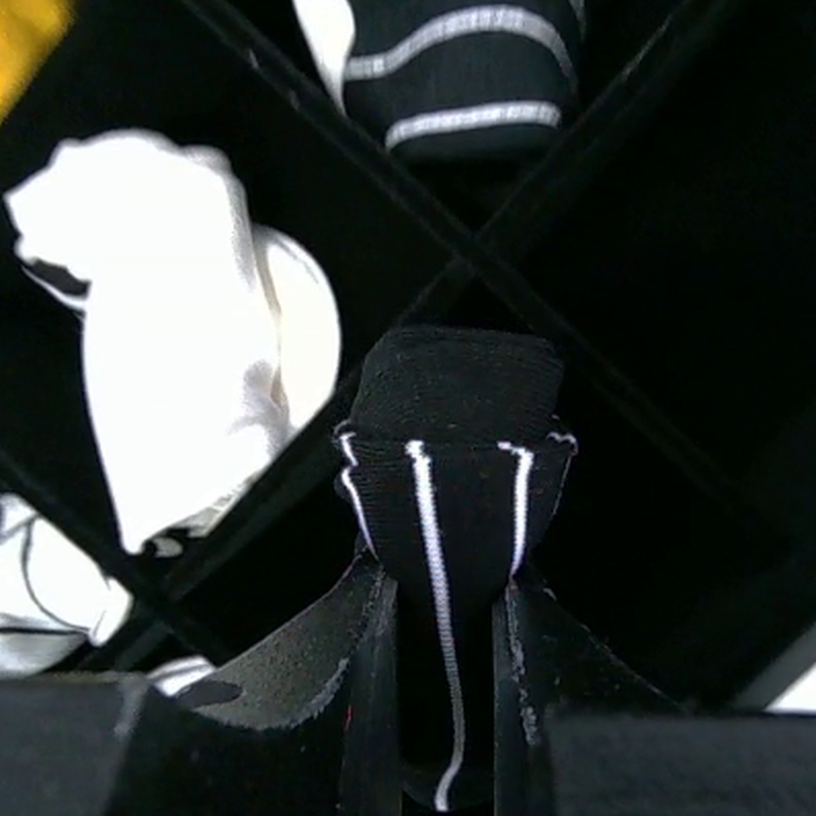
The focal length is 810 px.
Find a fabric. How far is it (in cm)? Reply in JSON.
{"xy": [210, 314], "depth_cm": 15.9}
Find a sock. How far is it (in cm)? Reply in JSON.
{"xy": [450, 54], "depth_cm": 13.7}
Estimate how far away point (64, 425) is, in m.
0.159
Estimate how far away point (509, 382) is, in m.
0.107
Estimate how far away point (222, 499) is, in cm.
14.6
